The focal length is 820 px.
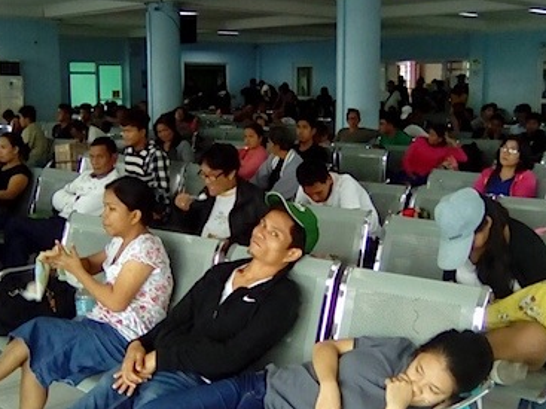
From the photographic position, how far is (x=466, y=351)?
2.11 m

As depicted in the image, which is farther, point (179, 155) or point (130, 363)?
point (179, 155)

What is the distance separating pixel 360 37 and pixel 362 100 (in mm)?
750

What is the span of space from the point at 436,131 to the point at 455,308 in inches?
182

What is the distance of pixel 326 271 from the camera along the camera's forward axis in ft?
8.72

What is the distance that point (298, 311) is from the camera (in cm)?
267

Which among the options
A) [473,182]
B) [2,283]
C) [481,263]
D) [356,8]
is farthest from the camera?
[356,8]

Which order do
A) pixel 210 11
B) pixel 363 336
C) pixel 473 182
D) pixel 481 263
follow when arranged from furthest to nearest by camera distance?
pixel 210 11 → pixel 473 182 → pixel 481 263 → pixel 363 336

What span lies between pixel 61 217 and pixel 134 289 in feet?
7.39

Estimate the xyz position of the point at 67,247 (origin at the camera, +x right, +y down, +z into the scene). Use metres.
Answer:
(-0.86, 0.18, 3.46)

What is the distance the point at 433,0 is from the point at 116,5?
5.16 meters

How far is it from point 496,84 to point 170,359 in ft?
55.8

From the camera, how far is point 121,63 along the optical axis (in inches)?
857

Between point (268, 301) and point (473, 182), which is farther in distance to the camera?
point (473, 182)

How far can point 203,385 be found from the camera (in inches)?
98.2

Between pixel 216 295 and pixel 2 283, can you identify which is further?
pixel 2 283

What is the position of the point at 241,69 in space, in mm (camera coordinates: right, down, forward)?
(-906, -3925, 23860)

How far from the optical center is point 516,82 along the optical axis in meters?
18.0

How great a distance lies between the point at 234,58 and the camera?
77.8ft

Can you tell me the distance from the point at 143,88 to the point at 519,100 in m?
9.76

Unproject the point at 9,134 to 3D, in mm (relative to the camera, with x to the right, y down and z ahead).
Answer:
(-1836, -488, 5723)

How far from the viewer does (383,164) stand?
6.43 metres

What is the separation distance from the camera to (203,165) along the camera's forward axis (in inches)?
164
